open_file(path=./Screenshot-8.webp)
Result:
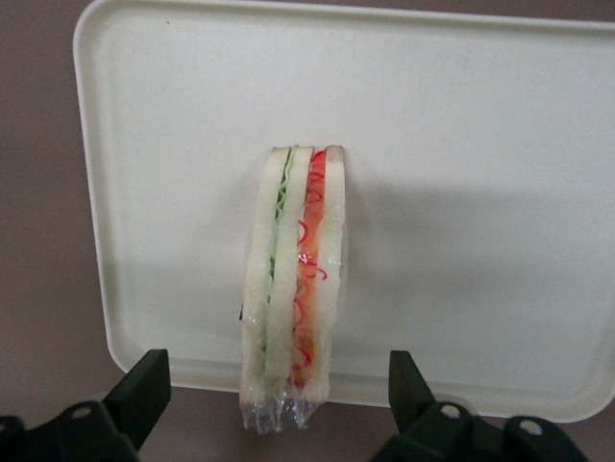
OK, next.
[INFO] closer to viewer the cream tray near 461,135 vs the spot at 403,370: spot at 403,370
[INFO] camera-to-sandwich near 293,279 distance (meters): 0.188
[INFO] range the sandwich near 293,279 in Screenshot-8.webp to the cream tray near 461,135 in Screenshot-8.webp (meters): 0.140
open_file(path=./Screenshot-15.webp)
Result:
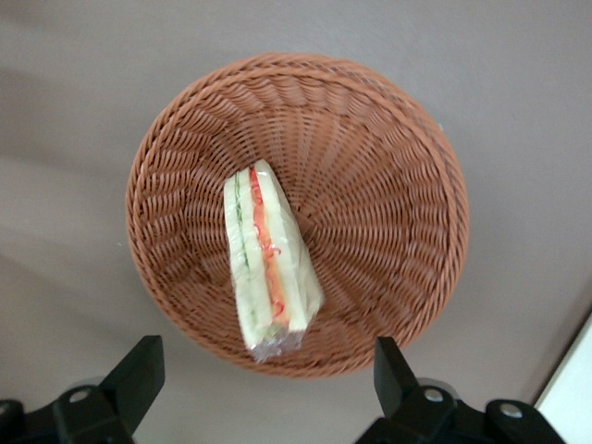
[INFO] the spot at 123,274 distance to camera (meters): 0.397
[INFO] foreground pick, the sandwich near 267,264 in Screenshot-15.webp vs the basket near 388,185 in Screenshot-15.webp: sandwich
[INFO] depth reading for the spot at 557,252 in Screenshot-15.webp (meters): 0.347
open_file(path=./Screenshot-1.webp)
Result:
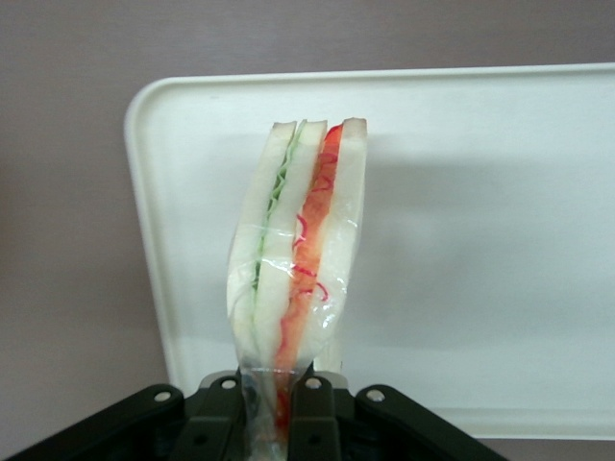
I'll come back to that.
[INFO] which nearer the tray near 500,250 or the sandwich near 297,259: sandwich
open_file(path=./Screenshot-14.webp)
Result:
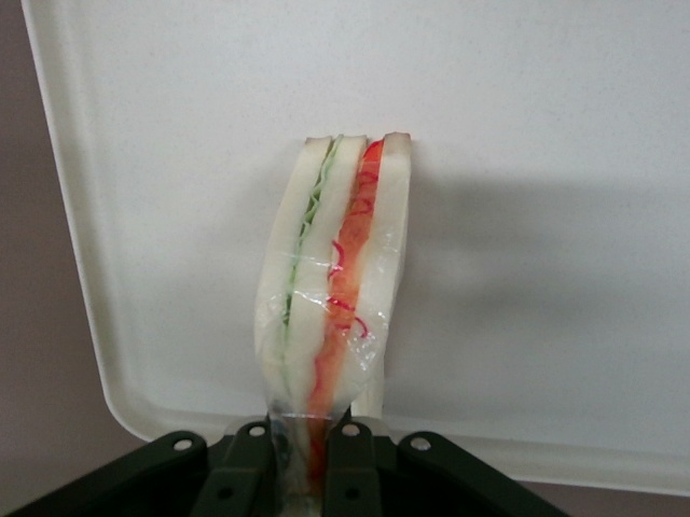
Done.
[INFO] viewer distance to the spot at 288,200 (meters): 0.167
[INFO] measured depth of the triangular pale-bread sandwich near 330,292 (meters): 0.142
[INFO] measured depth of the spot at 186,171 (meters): 0.205
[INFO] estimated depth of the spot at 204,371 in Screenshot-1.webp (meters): 0.294
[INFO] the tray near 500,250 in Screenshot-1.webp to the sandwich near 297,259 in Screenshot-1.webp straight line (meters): 0.171
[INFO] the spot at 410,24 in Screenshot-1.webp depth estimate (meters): 0.210
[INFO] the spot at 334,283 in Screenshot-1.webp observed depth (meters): 0.137
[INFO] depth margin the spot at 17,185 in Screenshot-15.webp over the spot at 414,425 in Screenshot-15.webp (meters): 0.282
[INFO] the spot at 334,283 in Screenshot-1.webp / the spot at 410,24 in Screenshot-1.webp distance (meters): 0.163
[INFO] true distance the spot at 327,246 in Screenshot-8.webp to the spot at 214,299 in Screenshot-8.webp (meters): 0.121
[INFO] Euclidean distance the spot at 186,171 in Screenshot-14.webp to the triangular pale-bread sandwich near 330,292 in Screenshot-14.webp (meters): 0.112
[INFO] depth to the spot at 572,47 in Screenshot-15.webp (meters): 0.291
